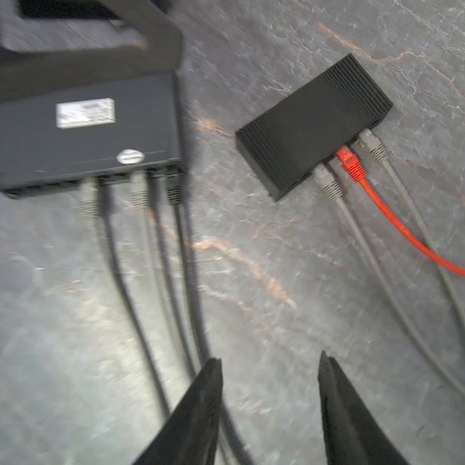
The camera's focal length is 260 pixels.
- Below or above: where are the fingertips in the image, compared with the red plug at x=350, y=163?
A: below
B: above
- A
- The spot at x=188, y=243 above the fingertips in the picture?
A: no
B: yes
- B
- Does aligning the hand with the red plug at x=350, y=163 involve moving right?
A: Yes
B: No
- A
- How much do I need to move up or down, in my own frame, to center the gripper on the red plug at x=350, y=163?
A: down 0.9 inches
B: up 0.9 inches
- B
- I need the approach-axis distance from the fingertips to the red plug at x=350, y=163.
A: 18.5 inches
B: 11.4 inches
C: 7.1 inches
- C
